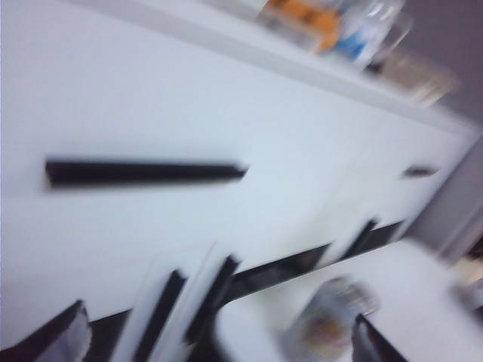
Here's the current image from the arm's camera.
Measured at the fingertips, my distance to the horizontal black bar located at <76, 173> is 13.4 cm.
